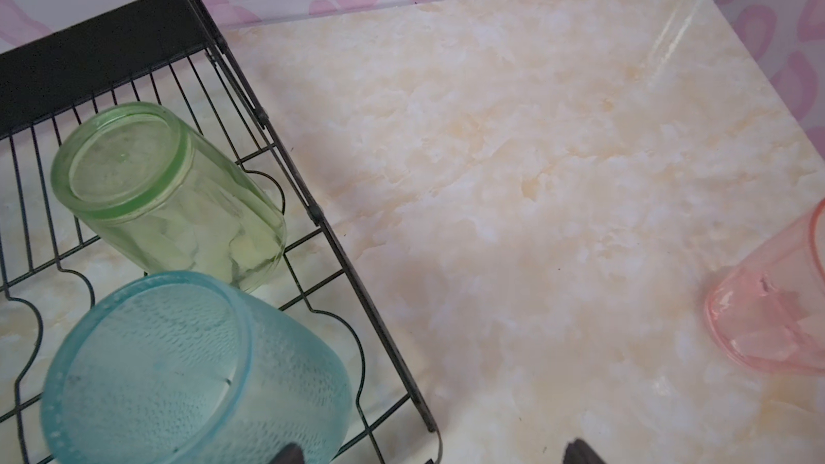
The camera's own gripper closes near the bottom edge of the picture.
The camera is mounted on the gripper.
- Is the dish rack @ 29,267 sitting left or right of the fingertips? Tell me briefly.
- It's left for the dish rack @ 29,267.
- Is the cup @ 136,368 sitting left or right of the fingertips? Tell me briefly.
- It's left for the cup @ 136,368.
- Approach-axis distance from fingertips to the dish rack @ 29,267, please. Tell me briefly.
- Estimated 167 millimeters.
- Up or down, in the image from the gripper's camera, to point the fingers at the cup @ 136,368? Tell me briefly.
- It's up.
